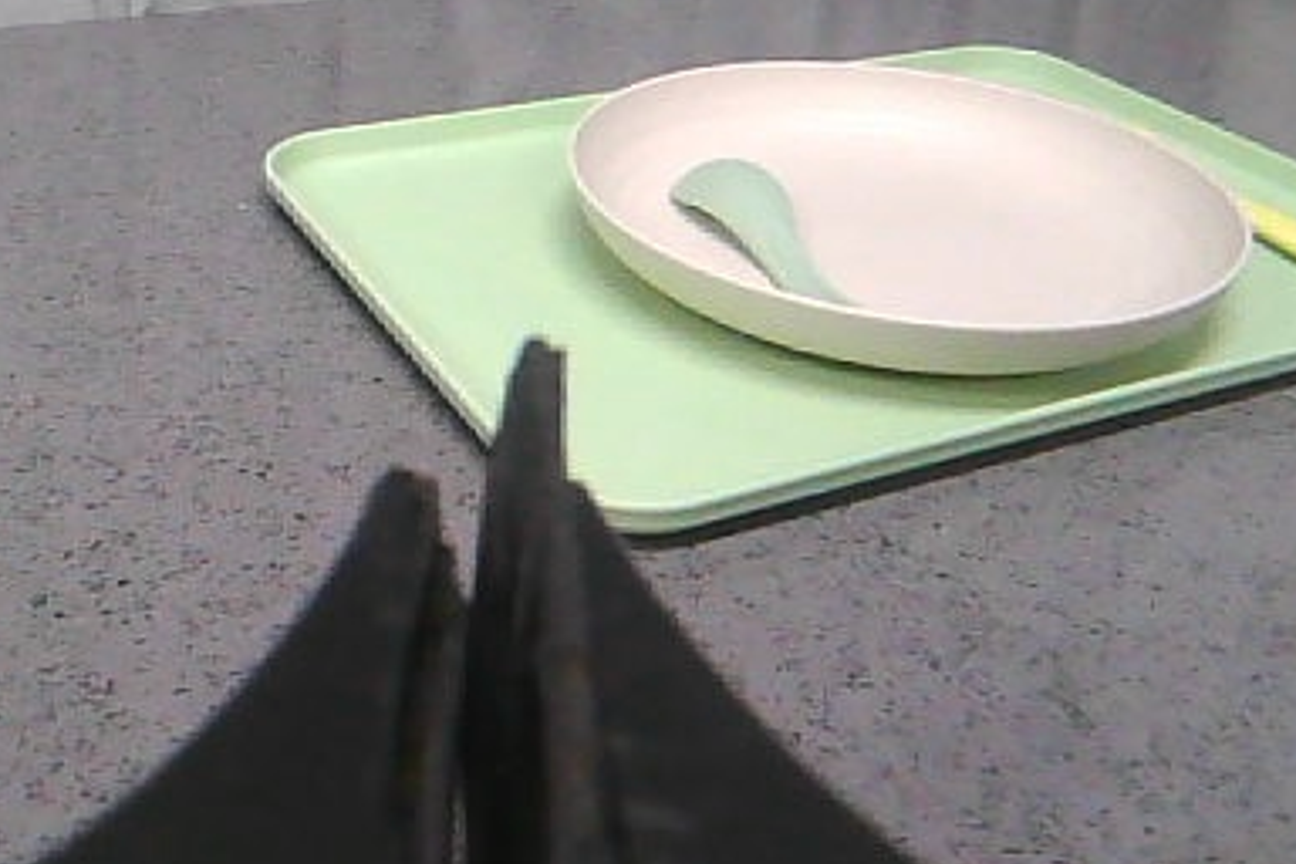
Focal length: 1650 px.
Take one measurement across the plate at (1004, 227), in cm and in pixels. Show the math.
Real size ≈ 21.1 cm
Edges: (571, 168), (1235, 270)
Apparent size = √((1235 - 571)² + (270 - 168)²) = 672 px
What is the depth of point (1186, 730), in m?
0.364
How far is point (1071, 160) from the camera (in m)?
0.620
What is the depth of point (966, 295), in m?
0.540
